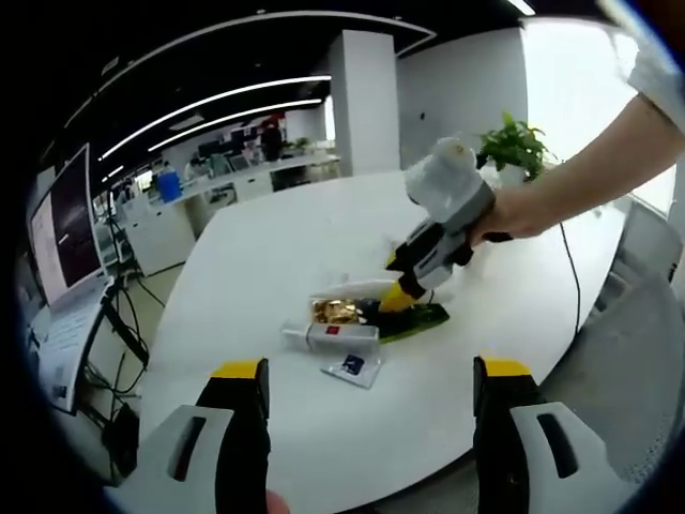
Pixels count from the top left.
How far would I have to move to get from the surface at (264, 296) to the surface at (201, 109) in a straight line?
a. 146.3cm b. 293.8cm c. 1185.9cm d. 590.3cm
d
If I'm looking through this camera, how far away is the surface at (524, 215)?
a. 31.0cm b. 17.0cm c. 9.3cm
b
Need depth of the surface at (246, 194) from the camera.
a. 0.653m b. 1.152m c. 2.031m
c
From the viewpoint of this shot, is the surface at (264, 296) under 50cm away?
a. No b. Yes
b
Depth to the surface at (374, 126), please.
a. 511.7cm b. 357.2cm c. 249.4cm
c
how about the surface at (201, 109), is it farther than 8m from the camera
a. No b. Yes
a
